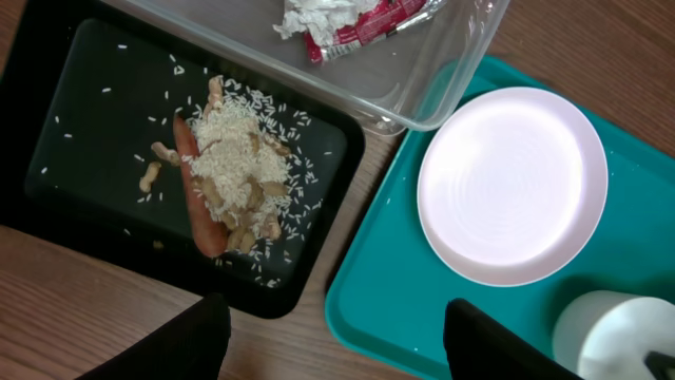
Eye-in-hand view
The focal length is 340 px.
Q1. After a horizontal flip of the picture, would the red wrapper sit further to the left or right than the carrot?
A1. left

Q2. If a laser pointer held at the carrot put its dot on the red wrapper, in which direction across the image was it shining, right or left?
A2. right

